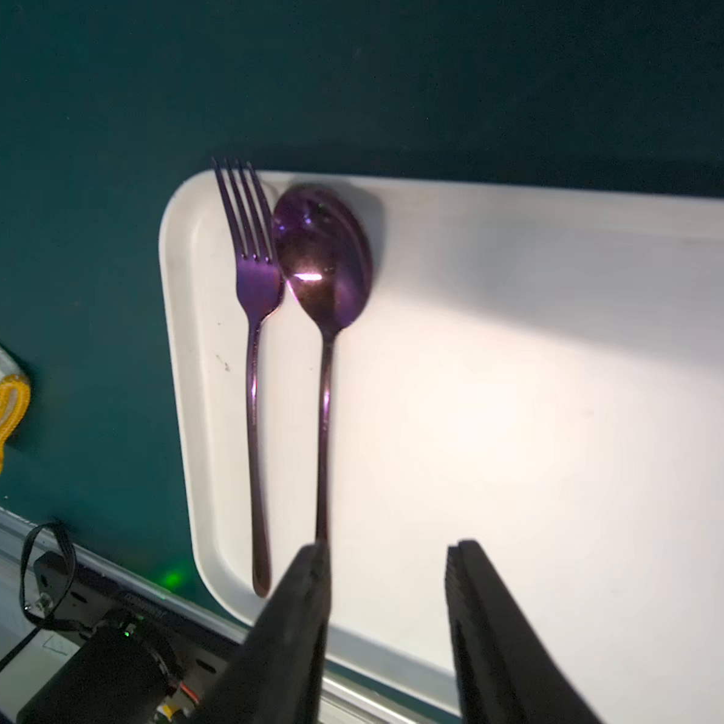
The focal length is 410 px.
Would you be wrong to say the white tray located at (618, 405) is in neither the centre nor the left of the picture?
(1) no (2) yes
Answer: (1) no
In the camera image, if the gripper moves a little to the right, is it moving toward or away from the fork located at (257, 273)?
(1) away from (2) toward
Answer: (1) away from
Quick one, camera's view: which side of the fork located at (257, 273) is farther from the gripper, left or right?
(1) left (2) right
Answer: (1) left
